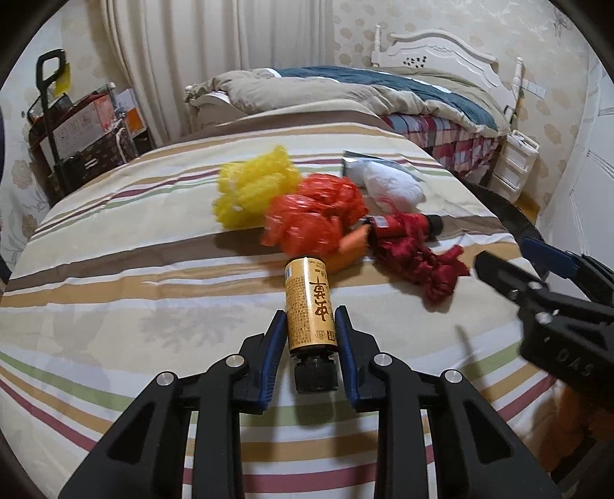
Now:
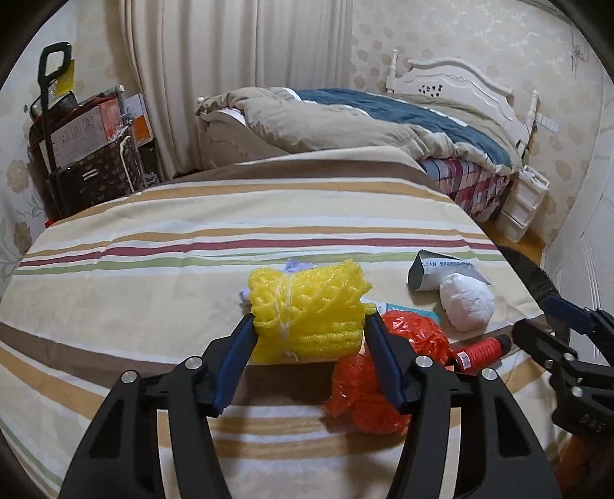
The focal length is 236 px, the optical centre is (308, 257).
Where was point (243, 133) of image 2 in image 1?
[228, 110]
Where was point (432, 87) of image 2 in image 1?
[416, 59]
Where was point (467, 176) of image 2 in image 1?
[444, 133]
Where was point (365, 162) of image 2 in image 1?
[321, 112]
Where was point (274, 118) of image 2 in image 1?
[252, 93]
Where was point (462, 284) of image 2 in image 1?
[375, 167]
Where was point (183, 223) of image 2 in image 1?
[172, 168]
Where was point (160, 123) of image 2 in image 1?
[152, 114]
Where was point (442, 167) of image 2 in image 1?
[411, 121]
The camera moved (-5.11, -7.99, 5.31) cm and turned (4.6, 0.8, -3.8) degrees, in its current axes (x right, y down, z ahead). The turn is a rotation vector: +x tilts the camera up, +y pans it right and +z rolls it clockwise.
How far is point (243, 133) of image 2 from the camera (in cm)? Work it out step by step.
Same point in image 1: (228, 110)
Lens distortion: too large to triangulate
Depth: about 67.1 cm
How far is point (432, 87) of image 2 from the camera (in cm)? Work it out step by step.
Same point in image 1: (416, 59)
Lens distortion: too large to triangulate
Depth: about 157.4 cm
